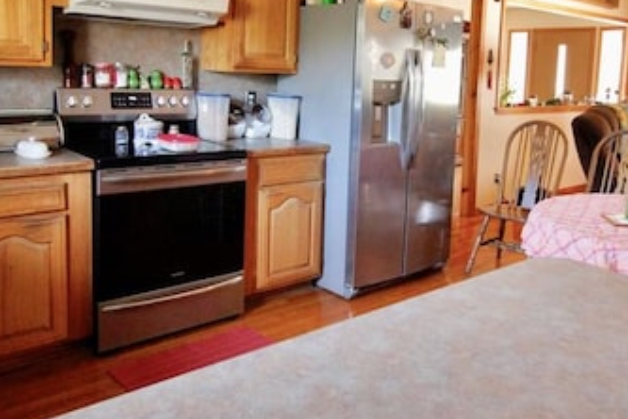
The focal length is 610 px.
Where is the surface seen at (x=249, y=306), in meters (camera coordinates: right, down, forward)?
(-0.33, 0.50, 3.41)

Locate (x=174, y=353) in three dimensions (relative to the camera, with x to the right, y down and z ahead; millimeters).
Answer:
(-614, 628, 2895)

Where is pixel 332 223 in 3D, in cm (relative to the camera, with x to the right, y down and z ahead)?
(12, 7, 357)

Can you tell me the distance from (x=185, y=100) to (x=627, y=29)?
235 inches

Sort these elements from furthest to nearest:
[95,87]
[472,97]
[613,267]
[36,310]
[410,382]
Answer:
[472,97], [95,87], [36,310], [613,267], [410,382]

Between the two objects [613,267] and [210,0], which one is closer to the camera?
[613,267]

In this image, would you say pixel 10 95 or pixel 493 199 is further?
pixel 493 199

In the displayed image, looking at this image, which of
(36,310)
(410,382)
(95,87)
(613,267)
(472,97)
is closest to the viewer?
(410,382)

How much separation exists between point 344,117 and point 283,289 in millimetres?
1049

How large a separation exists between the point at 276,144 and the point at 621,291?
238 cm

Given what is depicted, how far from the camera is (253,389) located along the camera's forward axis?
812 millimetres

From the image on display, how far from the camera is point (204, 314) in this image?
10.3 ft

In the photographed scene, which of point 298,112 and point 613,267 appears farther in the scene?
point 298,112

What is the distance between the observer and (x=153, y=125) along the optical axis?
10.4 feet

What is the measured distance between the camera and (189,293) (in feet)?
10.0

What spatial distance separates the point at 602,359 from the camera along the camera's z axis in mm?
903

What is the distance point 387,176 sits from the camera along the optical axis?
3500mm

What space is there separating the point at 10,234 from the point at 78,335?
0.54 meters

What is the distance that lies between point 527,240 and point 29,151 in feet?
6.87

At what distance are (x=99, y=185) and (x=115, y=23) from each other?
1.00m

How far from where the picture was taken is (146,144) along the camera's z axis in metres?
3.12

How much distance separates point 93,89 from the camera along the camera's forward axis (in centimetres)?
312

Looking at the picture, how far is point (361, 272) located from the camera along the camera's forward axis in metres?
3.55
